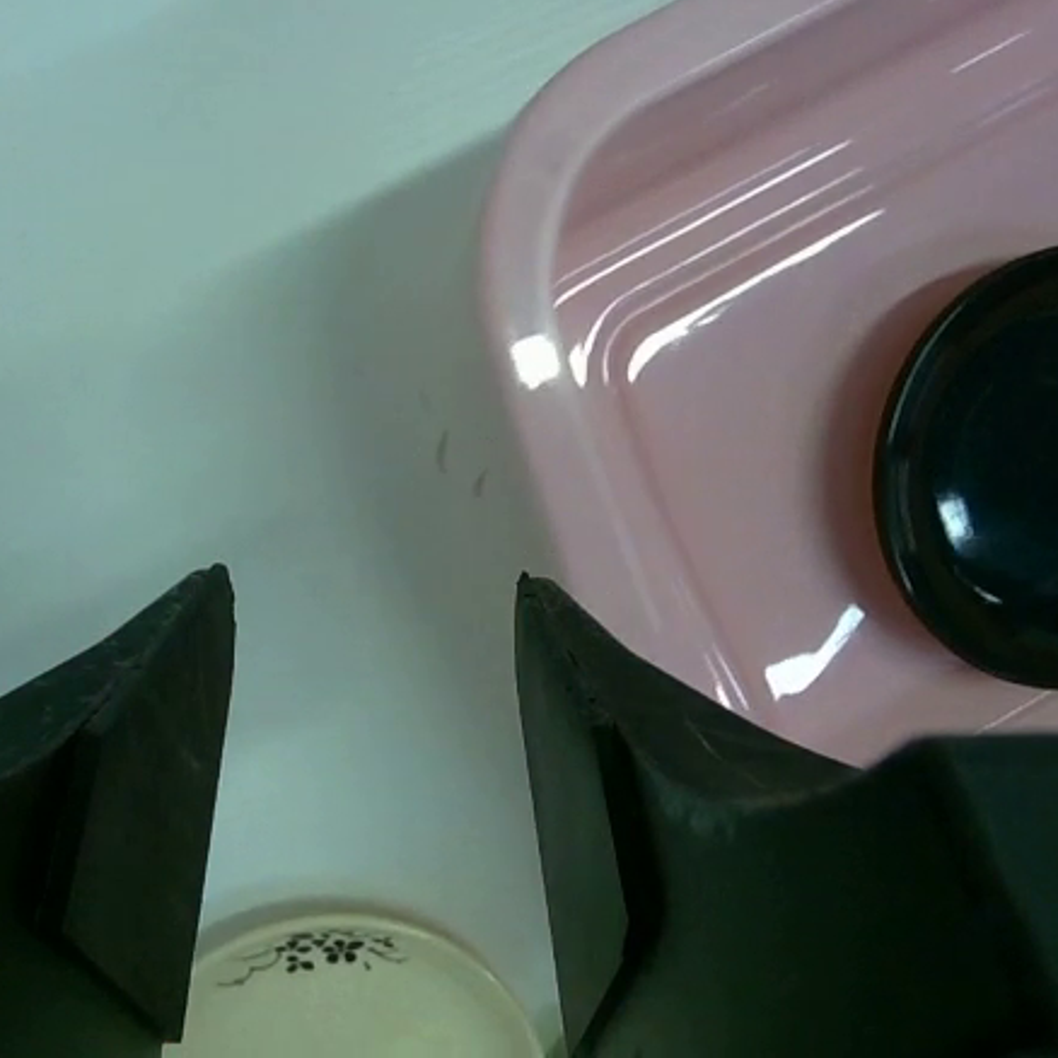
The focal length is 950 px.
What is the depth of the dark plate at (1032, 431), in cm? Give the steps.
True size ≈ 14.3 cm
Opposite edges: (1030, 257), (1030, 684)
Size in pixels = 684 - 257 = 427 px
Distance = focal length * true size / size in pixels = 950 * 14.3 / 427 = 31.8 cm
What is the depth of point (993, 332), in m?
0.312
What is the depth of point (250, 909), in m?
0.326
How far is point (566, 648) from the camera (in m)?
0.108
